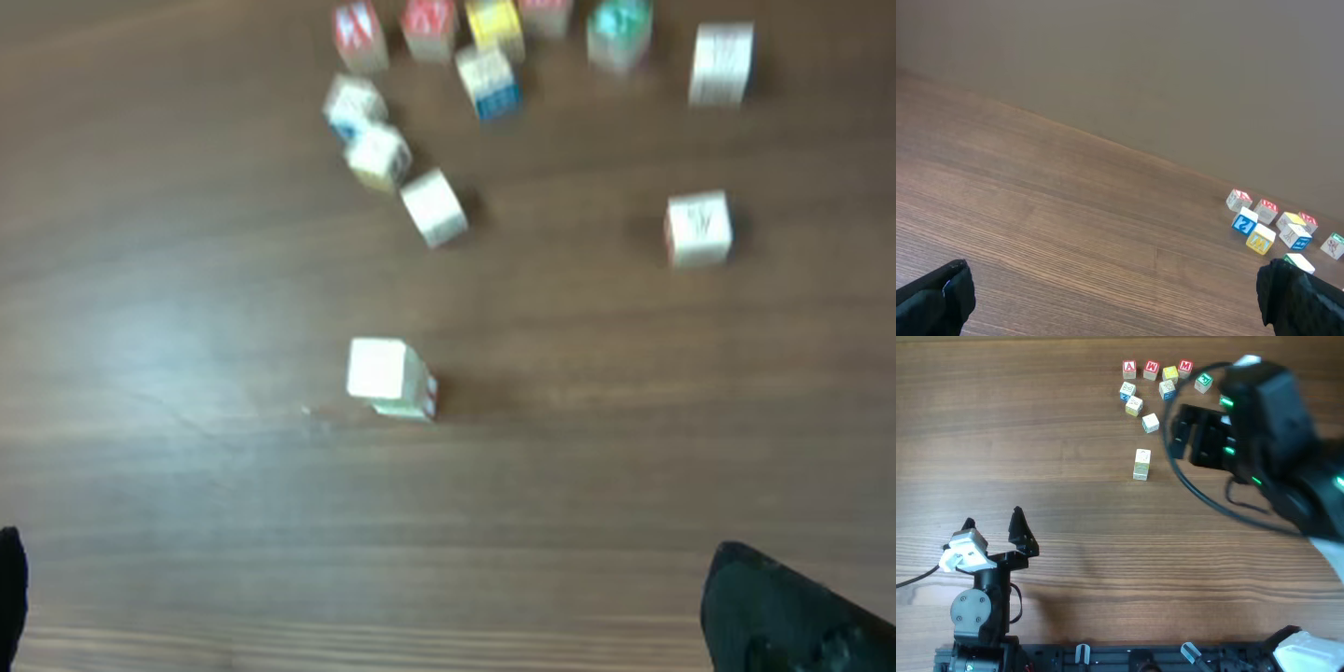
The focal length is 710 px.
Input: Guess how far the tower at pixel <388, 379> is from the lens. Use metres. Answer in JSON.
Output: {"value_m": 0.375}
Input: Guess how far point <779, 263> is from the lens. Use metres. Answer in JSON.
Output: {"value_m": 0.439}
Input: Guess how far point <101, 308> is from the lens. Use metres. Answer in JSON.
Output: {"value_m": 0.525}
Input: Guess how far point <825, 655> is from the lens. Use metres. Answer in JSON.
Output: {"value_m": 0.076}
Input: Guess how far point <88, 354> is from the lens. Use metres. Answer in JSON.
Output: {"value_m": 0.519}
